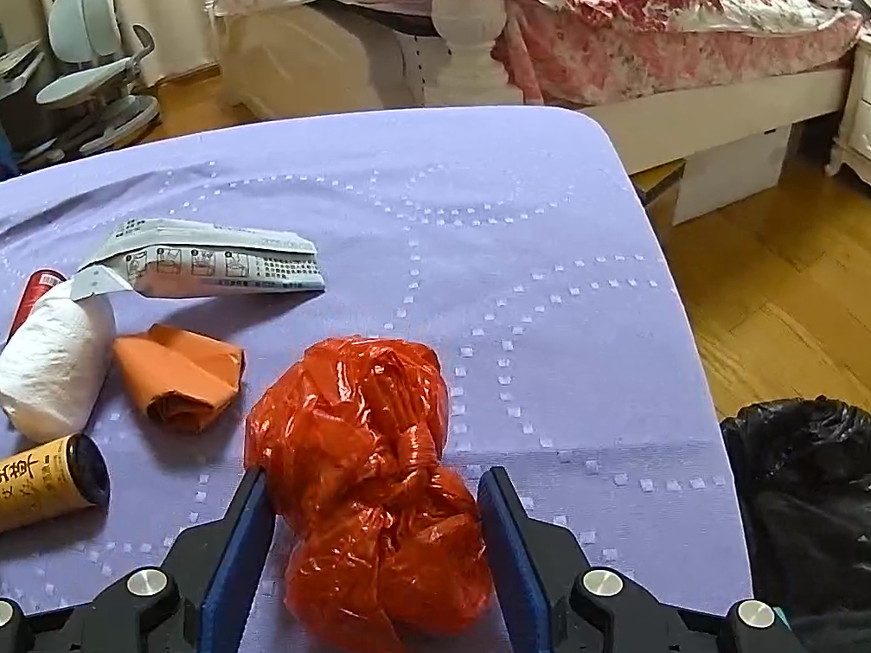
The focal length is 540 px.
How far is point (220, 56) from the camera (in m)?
1.956
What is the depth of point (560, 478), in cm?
13.6
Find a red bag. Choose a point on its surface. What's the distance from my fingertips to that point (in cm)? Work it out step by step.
Where the fingertips would meet: pixel (383, 497), depth ≈ 12.9 cm
Red bag: pixel (368, 467), depth ≈ 10.5 cm
Forward = object depth - fingertip depth = 10.5 - 12.9 = -2.4 cm
Right of the fingertips ≈ -0.3 cm
Down from the fingertips ≈ -1.3 cm
Distance = √(forward² + right² + down²) = √((-2.4)² + (-0.3)² + (-1.3)²) = 2.7 cm
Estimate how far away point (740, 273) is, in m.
1.023
